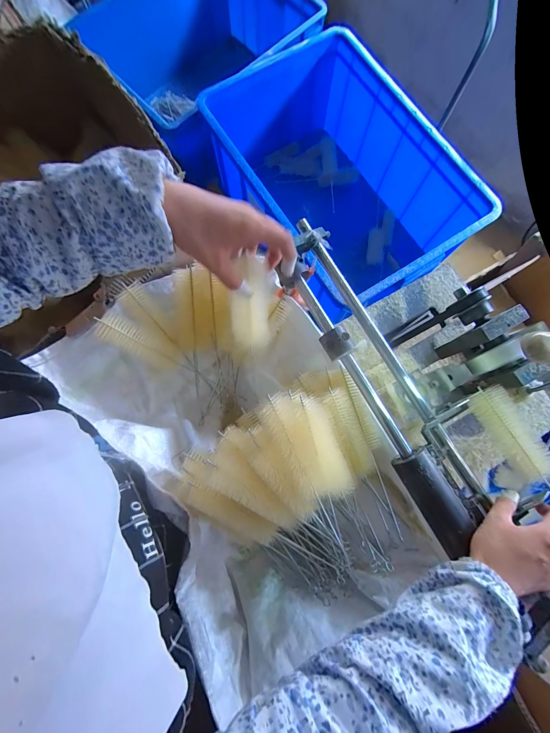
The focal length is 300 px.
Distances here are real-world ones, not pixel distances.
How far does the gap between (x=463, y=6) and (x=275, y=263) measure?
1.49m

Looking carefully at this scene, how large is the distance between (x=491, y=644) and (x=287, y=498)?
214 mm

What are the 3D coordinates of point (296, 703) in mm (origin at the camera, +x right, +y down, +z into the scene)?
(17, 259, 230)

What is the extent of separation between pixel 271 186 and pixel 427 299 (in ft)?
2.29

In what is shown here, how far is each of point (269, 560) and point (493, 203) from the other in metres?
0.82

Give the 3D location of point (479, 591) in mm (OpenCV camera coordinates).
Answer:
(191, 210, 280)

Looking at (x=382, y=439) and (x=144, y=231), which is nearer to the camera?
(x=144, y=231)

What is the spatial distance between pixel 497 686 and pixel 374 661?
10.1 cm

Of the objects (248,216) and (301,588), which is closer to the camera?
(248,216)

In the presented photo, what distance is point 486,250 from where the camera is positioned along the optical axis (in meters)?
1.25

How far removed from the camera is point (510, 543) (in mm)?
303

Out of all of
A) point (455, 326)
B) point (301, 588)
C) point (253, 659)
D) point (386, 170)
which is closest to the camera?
point (253, 659)

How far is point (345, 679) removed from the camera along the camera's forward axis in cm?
25.2

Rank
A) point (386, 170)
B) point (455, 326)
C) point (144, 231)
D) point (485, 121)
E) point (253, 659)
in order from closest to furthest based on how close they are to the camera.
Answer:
1. point (144, 231)
2. point (253, 659)
3. point (455, 326)
4. point (386, 170)
5. point (485, 121)

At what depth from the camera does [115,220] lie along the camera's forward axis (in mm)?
238

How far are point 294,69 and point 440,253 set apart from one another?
0.65 meters

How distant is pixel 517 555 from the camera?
297mm

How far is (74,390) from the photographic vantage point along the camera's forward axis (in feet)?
1.45

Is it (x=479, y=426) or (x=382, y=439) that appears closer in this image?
(x=382, y=439)

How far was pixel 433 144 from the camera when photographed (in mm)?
700

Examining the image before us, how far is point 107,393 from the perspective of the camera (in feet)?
1.46

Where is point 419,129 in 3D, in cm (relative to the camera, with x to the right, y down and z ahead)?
(34.2, -56.3, 71.3)

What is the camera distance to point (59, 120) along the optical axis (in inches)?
23.01
